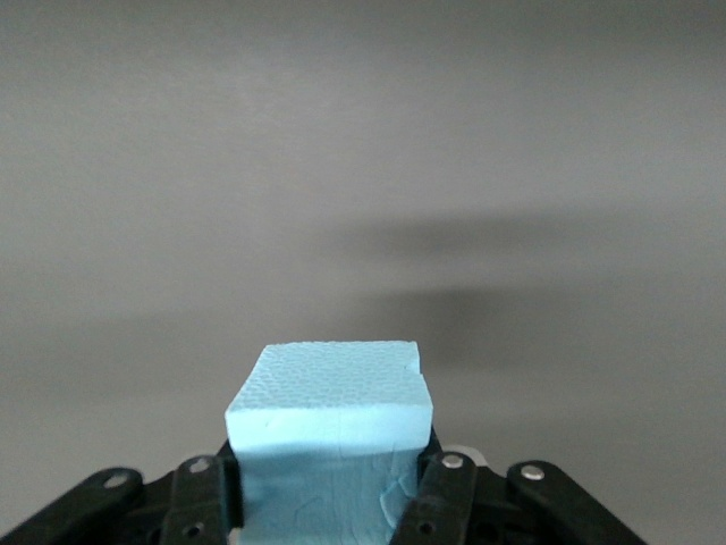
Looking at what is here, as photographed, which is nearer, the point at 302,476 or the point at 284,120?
the point at 302,476

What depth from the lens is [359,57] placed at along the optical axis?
0.32 metres

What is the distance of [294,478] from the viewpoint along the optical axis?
12.0cm

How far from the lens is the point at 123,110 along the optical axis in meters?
0.33

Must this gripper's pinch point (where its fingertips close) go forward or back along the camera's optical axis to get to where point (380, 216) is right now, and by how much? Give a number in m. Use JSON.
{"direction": "forward", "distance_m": 0.190}

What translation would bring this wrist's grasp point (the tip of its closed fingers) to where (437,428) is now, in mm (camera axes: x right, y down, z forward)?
(76, 77, 241)

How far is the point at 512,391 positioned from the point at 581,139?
22.0 centimetres

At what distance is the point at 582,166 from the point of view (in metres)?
0.34

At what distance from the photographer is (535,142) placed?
34.0 cm

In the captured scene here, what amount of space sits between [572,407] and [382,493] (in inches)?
13.36

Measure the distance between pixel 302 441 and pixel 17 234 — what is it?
0.37 metres

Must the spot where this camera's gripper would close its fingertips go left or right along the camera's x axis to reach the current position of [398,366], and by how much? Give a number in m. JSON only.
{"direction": "right", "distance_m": 0.021}

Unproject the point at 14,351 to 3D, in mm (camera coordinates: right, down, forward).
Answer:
(-311, 65, 385)

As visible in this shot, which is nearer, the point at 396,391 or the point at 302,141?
the point at 396,391

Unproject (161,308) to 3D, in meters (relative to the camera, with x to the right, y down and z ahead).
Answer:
(-0.175, 0.026, 0.375)

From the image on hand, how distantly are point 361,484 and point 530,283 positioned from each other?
29.0 centimetres

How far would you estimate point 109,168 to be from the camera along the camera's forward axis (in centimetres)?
34.4

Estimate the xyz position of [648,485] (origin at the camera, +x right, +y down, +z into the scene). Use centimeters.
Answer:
(27.3, 20.1, 42.2)

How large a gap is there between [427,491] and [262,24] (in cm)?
33.1

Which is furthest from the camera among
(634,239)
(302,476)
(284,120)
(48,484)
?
(48,484)

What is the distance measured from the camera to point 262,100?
33.2 cm

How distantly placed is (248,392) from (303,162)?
9.73 inches

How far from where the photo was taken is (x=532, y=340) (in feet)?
1.25

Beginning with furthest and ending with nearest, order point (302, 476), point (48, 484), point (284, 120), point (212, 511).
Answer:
1. point (48, 484)
2. point (284, 120)
3. point (302, 476)
4. point (212, 511)

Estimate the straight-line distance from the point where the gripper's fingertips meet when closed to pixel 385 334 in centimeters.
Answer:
21.9

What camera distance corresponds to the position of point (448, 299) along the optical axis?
373mm

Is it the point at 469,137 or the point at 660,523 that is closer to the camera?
the point at 469,137
